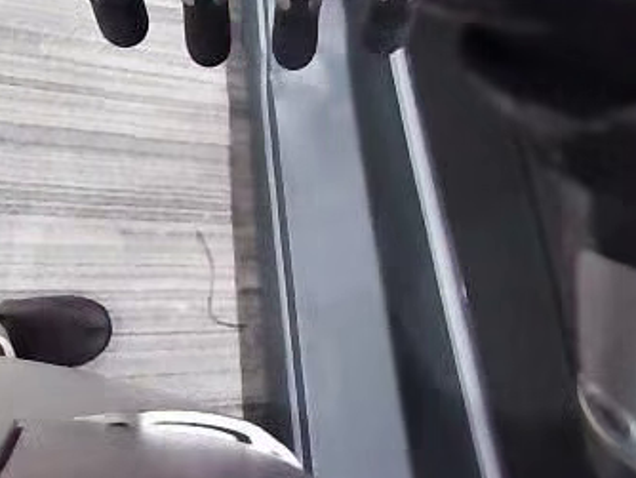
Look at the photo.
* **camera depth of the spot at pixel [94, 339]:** 21.7 inches.
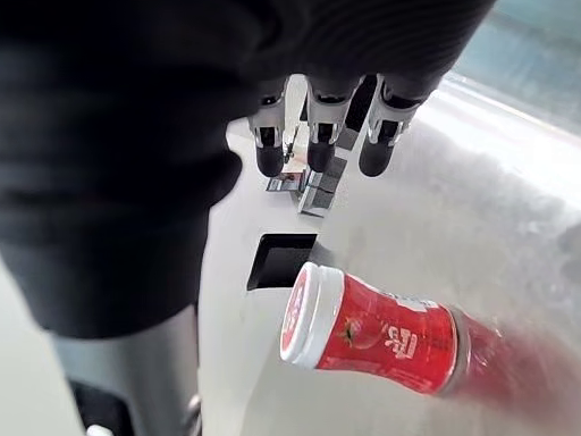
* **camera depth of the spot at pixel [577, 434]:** 6.1 inches.
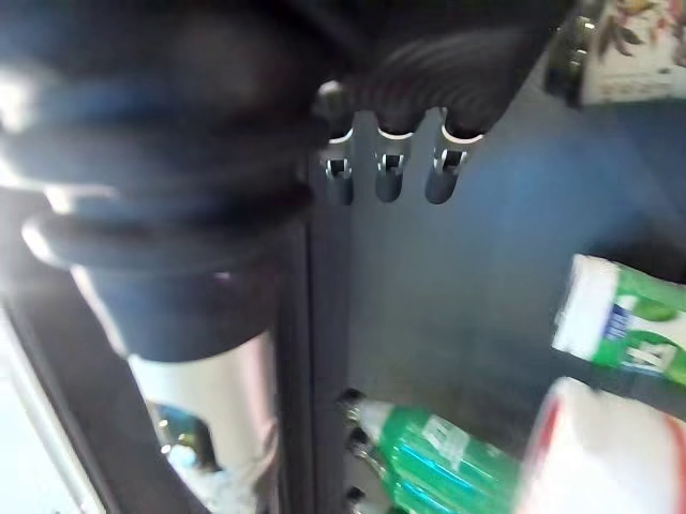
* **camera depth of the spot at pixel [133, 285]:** 2.4 inches.
